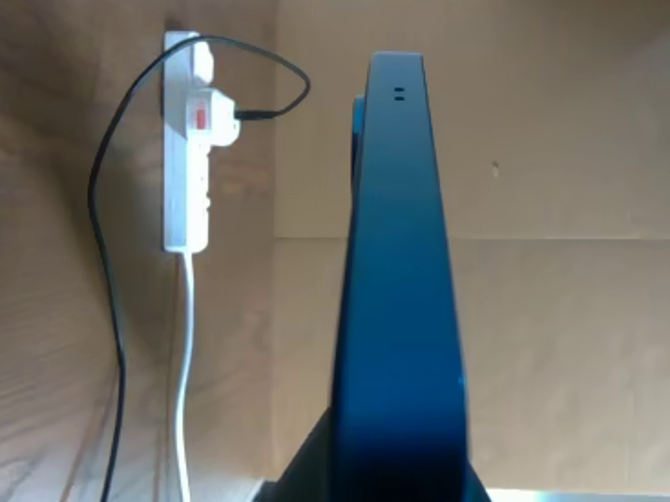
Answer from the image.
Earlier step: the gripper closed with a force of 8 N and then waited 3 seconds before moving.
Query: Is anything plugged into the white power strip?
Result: Yes, a white plug with a black cable is plugged into it.
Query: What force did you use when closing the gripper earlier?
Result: The gripper closed with a force of 8 N.
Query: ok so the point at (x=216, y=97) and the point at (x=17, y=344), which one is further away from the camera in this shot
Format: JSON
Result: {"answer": "point at (x=216, y=97)"}
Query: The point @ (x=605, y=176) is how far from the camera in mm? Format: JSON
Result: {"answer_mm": 868}
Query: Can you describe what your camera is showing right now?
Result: A tall dark blue piece, likely part of the gripper, stands in front of a brown cardboard-like surface, with a white power strip and black and white cables on a wood-look surface to the left.
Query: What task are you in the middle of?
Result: The task isn't clear from this view, though it may involve the power strip and its plugs.
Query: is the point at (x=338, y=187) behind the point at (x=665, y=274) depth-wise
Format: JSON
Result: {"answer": true}
